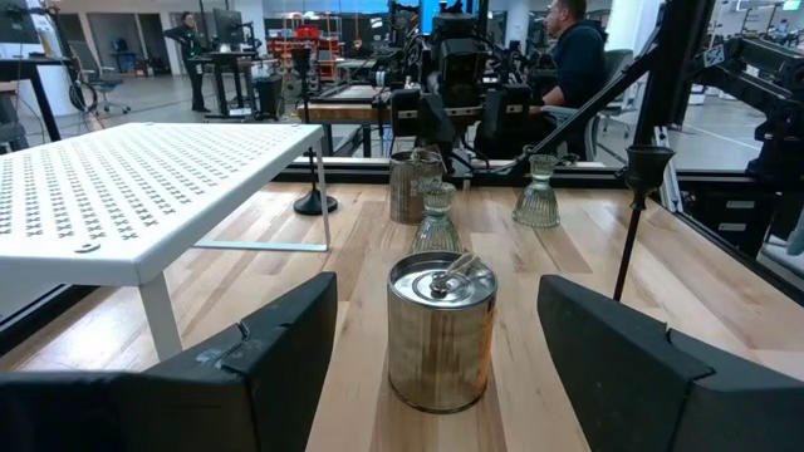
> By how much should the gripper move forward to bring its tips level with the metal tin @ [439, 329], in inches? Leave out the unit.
5.0
